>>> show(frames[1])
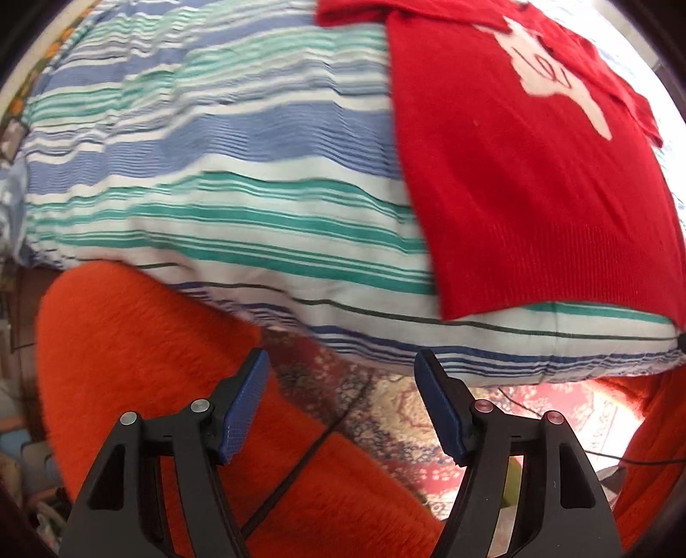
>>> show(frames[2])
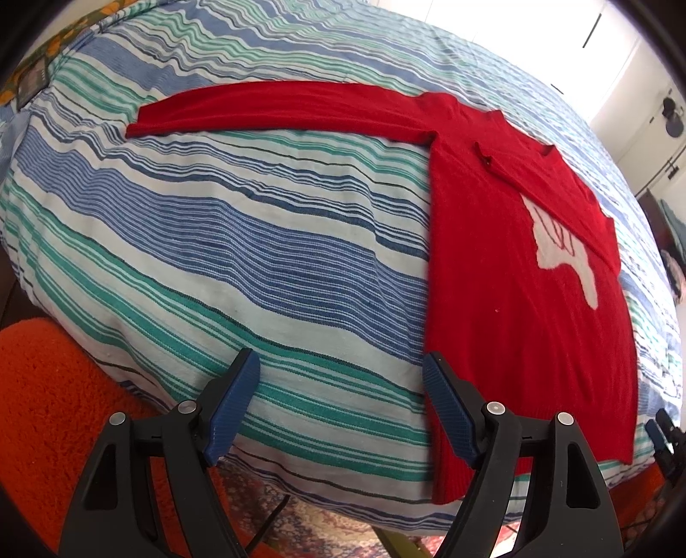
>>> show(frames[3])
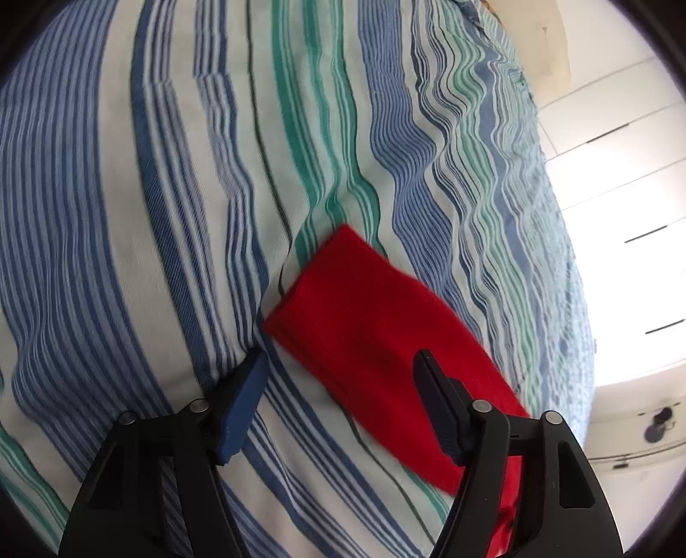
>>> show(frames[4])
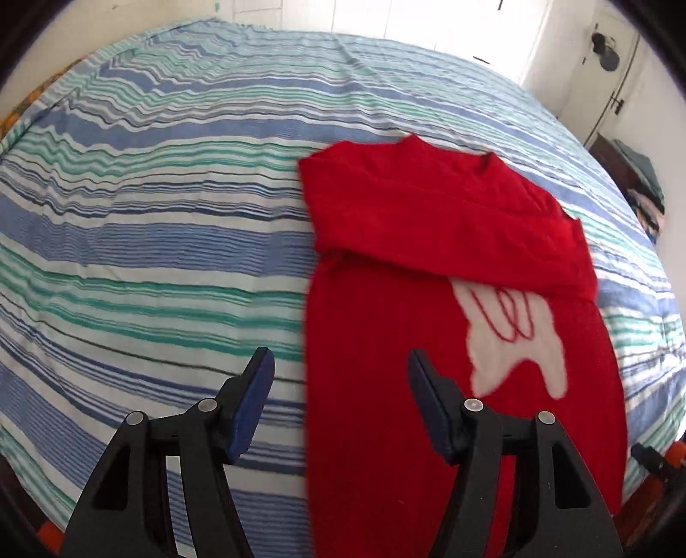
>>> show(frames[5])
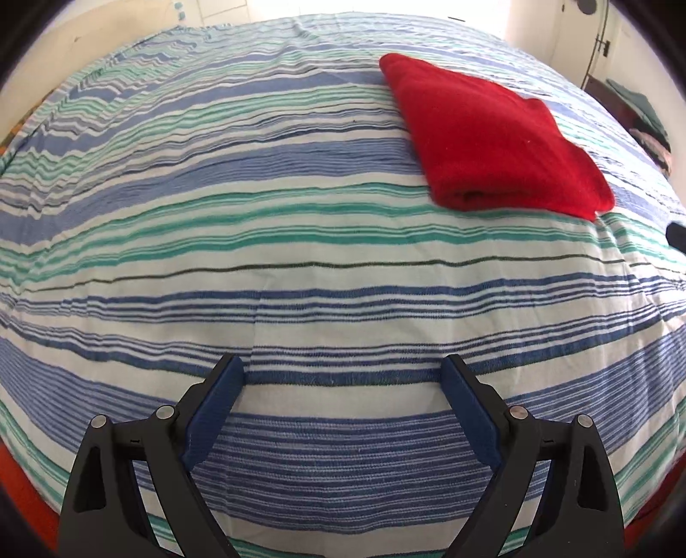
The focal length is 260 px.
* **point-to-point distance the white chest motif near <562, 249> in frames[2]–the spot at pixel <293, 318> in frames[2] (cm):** 28.1
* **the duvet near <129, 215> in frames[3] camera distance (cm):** 6.1
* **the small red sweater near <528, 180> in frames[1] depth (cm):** 11.9
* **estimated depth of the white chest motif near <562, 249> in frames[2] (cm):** 20.9
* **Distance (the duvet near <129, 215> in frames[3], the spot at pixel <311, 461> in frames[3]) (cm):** 11.3
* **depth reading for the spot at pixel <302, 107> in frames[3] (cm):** 10.7
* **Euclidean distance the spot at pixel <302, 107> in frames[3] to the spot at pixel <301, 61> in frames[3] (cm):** 2.9
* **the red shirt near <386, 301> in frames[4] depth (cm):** 21.0
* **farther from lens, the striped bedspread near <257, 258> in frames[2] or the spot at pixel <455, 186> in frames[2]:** spot at pixel <455, 186> in frames[2]
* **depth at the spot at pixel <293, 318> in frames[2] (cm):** 12.8
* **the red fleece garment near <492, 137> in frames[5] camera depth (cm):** 15.8
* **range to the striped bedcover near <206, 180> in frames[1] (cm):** 12.6
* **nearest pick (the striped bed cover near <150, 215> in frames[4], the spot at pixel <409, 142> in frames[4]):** striped bed cover near <150, 215> in frames[4]
